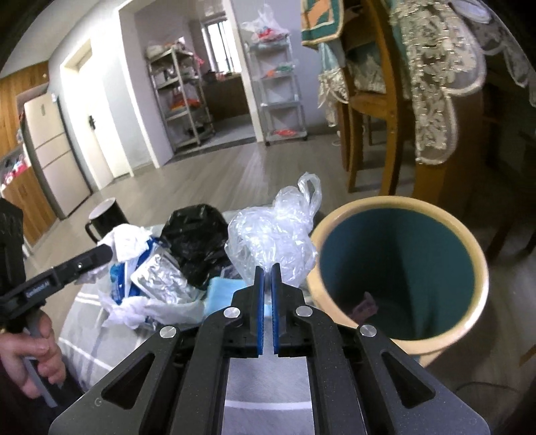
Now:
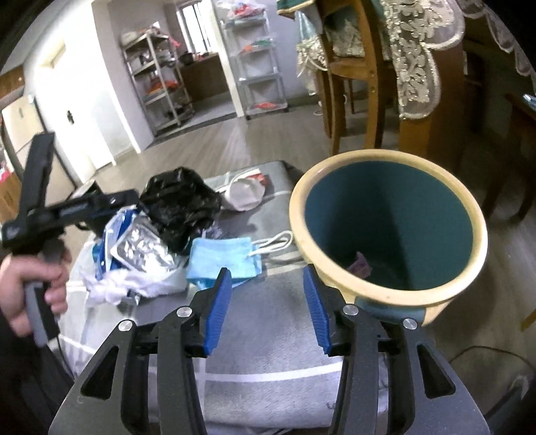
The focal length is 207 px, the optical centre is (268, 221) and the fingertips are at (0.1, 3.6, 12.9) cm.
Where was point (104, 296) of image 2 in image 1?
[123, 320]
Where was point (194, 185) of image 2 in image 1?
[216, 223]
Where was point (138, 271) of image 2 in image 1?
[157, 300]
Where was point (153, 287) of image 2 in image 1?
[170, 316]
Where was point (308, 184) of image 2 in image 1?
[325, 231]
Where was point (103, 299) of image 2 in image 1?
[121, 322]
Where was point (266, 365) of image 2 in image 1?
[272, 396]
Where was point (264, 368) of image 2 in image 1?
[270, 398]
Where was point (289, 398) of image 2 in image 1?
[290, 425]
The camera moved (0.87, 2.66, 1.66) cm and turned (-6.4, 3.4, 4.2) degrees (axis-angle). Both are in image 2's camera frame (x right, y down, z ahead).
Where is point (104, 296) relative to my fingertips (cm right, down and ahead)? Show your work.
Match in image 1: (123, 320)
Lens distortion: too large to triangulate
Estimated depth ≈ 16.5 cm
Right of the camera ≈ -18.4 cm
Down from the camera ≈ 8.4 cm
Offset = (right, down, depth) - fingertips = (-18.4, 8.4, 16.5) - (0.1, 3.6, 12.9) = (-18.5, 4.8, 3.6) cm
Would the fingertips close on that exact spot? no
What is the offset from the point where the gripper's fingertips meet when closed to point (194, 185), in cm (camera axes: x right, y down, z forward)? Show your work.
Match in image 1: (216, 223)
Lens distortion: too large to triangulate
Estimated depth ≈ 26.9 cm
Right of the camera ≈ -10.2 cm
Down from the camera ≈ -5.0 cm
Offset = (right, down, depth) - fingertips = (-10.2, -5.0, 26.9) - (0.1, 3.6, 12.9) = (-10.3, -8.6, 14.0) cm
Would the fingertips close on that exact spot? no
